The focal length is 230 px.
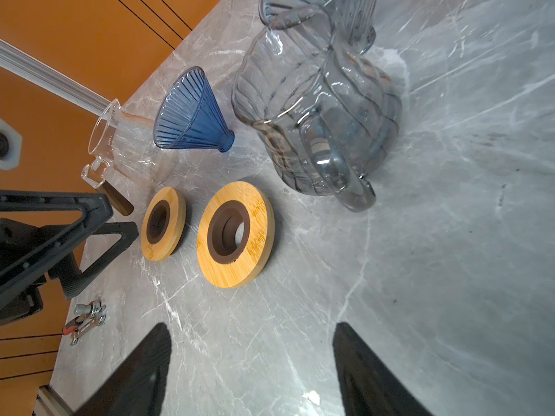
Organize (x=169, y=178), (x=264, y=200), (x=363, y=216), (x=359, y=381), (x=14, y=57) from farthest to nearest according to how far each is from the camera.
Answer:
(x=14, y=57) > (x=169, y=178) > (x=264, y=200) > (x=363, y=216) > (x=359, y=381)

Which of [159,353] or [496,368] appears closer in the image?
[159,353]

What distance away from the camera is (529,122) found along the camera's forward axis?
0.148 meters

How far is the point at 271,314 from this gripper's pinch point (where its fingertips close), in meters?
0.123

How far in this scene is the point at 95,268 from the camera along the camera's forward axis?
0.673 ft

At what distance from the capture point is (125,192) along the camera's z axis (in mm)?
491

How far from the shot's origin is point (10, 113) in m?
0.520

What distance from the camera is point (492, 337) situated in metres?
0.135

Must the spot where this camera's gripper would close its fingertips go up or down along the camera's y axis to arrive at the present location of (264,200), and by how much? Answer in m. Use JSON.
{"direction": "up", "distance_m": 0.055}

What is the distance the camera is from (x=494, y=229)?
0.145m

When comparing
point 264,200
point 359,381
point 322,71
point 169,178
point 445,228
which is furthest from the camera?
point 169,178

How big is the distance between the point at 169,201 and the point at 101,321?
271 millimetres

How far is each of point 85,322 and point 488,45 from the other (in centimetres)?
65.9

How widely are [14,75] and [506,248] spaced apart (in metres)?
0.971

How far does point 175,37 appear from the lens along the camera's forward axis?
0.537 m

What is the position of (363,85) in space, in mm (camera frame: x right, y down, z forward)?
(52, -71, 148)

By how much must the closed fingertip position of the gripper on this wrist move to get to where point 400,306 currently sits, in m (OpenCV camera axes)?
(0.088, 0.011, 0.065)

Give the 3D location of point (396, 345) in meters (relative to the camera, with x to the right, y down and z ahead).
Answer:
(0.074, 0.080, 0.156)

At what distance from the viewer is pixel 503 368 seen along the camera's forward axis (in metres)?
0.131

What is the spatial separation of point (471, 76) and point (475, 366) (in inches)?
6.59

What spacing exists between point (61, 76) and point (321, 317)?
891 millimetres

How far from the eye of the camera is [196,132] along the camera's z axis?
0.242m

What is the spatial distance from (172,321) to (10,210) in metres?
0.217

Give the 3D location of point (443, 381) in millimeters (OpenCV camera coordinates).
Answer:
(91, 90, 141)

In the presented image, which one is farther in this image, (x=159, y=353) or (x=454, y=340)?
(x=454, y=340)

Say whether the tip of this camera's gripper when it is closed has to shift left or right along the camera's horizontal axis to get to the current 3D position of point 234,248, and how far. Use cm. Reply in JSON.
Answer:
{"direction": "left", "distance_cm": 3.6}

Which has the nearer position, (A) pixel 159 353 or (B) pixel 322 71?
(A) pixel 159 353
